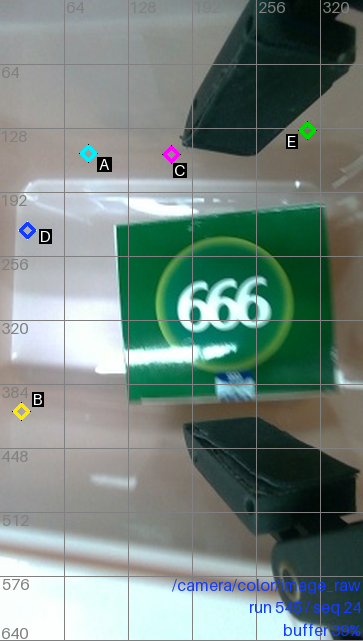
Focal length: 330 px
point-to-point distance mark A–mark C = 5.7 centimeters.
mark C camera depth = 21.9 centimeters.
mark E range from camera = 20.8 centimeters.
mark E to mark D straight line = 19.8 centimeters.
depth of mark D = 22.8 centimeters.
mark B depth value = 23.3 centimeters.
